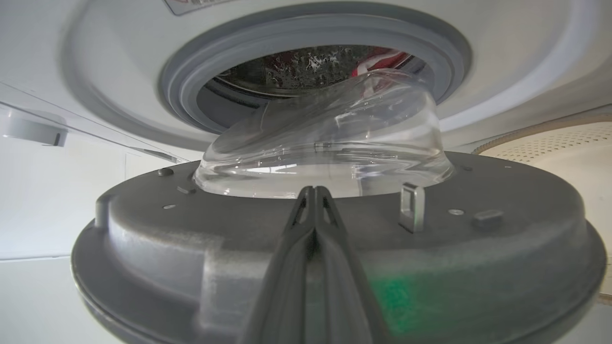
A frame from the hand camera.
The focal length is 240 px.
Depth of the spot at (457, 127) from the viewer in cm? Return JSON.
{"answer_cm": 32.6}
